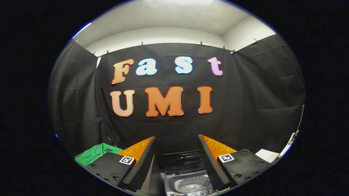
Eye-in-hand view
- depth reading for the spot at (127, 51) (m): 0.93
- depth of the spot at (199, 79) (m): 0.95
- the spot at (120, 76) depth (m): 0.91
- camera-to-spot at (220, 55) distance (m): 1.01
